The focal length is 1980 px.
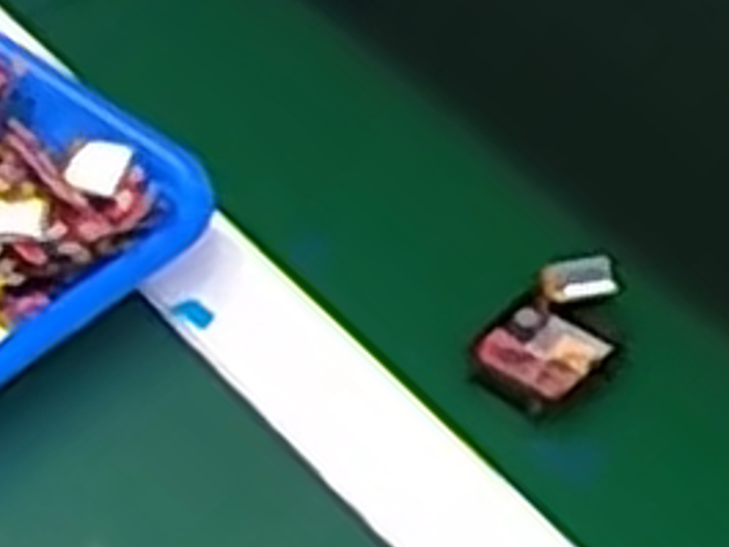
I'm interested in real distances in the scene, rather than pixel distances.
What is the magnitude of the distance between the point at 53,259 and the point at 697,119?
37.36 inches

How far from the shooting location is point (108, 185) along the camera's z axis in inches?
24.27

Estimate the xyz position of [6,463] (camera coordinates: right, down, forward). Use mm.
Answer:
(-102, 54, 559)

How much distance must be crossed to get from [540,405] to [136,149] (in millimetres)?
148

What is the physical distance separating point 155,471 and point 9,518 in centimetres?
4.3

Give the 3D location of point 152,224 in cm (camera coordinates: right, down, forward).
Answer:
(-6.5, -1.5, 60.1)

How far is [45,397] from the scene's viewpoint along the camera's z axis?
571 millimetres

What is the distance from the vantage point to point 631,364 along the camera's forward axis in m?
0.601

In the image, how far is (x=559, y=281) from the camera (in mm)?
614

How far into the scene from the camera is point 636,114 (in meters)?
1.507

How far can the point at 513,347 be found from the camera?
60.1 cm

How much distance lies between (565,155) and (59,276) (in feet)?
3.272

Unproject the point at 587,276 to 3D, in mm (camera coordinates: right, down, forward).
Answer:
(68, 1, 617)

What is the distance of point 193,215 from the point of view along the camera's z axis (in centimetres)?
60.8

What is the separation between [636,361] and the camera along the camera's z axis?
23.65 inches

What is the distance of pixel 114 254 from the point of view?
0.594 m

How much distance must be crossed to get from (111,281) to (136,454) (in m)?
0.056
